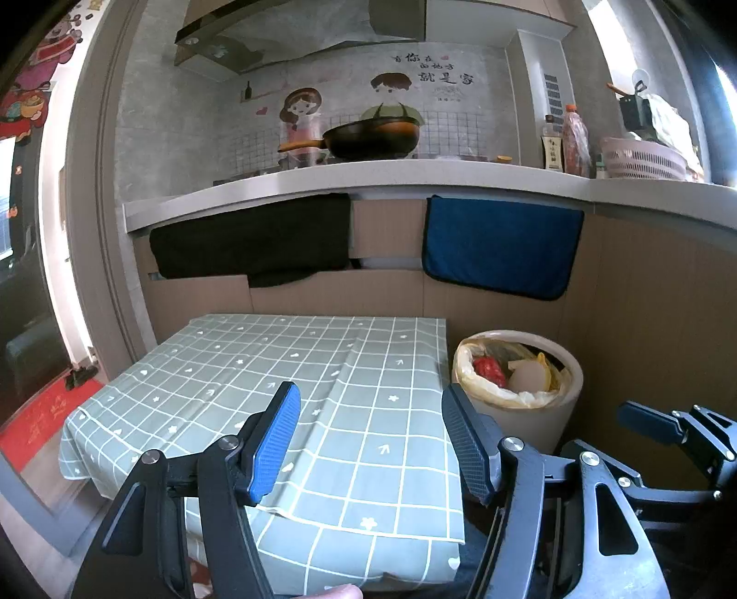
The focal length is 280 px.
Can you tell how far pixel (404, 193) is from the camera?
[1] 106.2cm [2] 56.1cm
[2]
Could you work out the distance between the wok at pixel (372, 138) and the cream trash bin at pixel (559, 418)?
[1] 129.8cm [2] 27.8cm [3] 46.5cm [4] 77.7cm
[4]
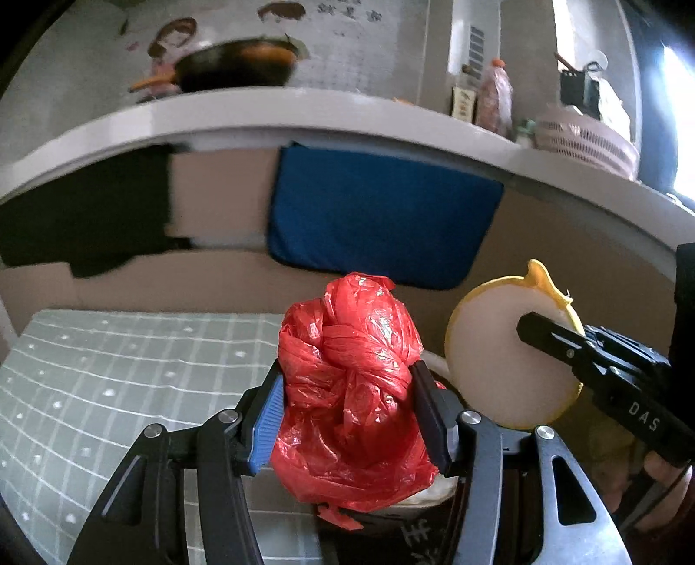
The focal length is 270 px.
Can you tell how far the knotted red plastic bag at pixel (348, 391) is from the camera?
[1] 13.7cm [2] 19.6cm [3] 9.5cm [4] 6.6cm
[3]
Could you work out the distance between the blue cloth at pixel (378, 217) and pixel (488, 164)?
[1] 22.2cm [2] 12.2cm
[1]
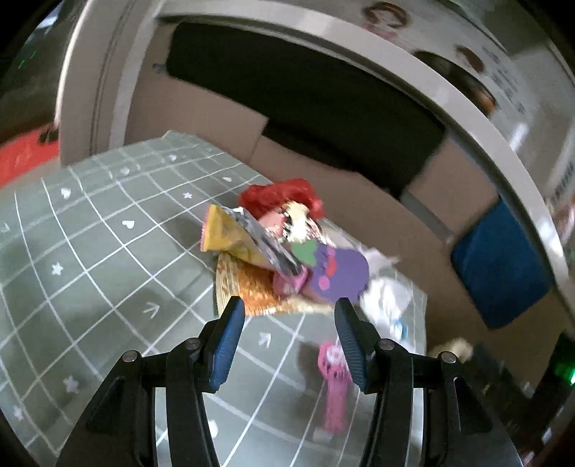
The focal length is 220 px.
Can you tell how far the pink wrapper at pixel (334, 381) is from the camera?
[1] 11.7cm [2] 16.6cm
[2]
Could you work out the distance between the pink wrapper at pixel (334, 381) and the yellow snack wrapper at pixel (230, 234)?
[1] 9.8cm [2] 16.3cm
[2]
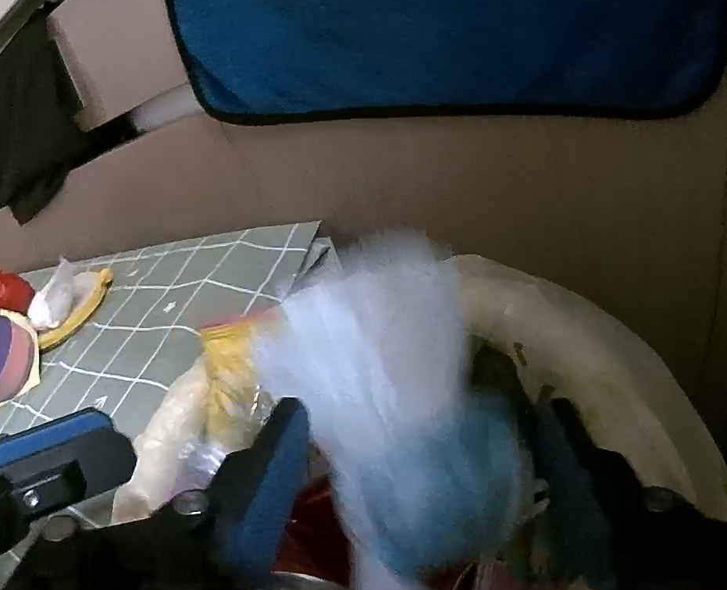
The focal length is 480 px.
Can you tell how far the table at pixel (168, 329) is from the camera?
[1] 18.1cm [2] 32.6cm
[2]
Could you work out the distance between the table at pixel (168, 329) and pixel (168, 136)?
[1] 16.8cm [2] 7.7cm
[1]
